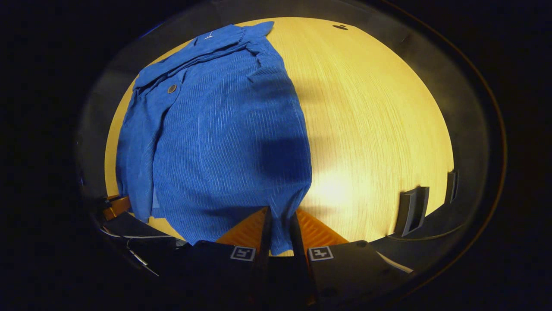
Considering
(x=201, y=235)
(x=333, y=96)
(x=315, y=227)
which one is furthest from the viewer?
(x=333, y=96)

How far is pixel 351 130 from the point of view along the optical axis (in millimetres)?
133

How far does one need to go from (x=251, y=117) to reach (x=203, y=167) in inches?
3.06

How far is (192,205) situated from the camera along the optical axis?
4.90 inches

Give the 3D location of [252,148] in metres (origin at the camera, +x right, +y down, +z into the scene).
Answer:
(-0.023, -0.012, 0.133)

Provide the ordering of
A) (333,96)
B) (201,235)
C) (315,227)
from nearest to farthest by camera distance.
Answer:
(315,227) < (201,235) < (333,96)

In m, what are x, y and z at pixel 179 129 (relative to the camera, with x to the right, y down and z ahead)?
(-0.125, -0.044, 0.142)

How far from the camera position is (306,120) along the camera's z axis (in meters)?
0.14

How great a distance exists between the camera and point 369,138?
130 millimetres

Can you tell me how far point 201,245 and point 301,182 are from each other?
0.10m

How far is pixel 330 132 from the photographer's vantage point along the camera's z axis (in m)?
0.14

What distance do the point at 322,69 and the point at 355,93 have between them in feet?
0.21

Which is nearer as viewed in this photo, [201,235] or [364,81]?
[201,235]

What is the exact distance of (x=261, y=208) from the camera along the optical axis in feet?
0.41

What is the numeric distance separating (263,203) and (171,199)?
118mm

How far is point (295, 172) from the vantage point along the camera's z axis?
127 mm

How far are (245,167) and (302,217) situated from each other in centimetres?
7.6

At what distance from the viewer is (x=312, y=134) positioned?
0.14 meters

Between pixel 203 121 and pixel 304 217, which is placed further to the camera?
pixel 203 121

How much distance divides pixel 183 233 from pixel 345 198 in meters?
0.20

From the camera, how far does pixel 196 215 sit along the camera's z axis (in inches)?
4.87

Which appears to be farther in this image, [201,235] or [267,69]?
[267,69]

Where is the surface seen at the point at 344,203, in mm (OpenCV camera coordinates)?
(70, 51, 122)
